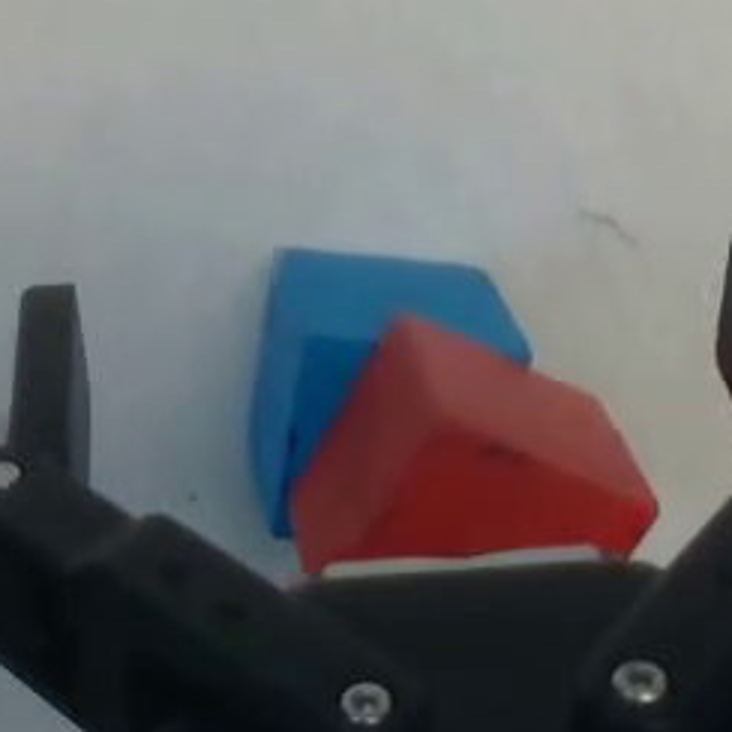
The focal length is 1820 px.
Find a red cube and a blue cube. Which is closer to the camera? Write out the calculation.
Red cube: pixel (460, 451), depth ≈ 32.8 cm
Blue cube: pixel (334, 301), depth ≈ 39.1 cm
Depths: 32.8 < 39.1
Closer to the camera: red cube
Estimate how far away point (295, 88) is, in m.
0.398
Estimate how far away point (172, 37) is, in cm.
39.1
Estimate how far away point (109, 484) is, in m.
0.444
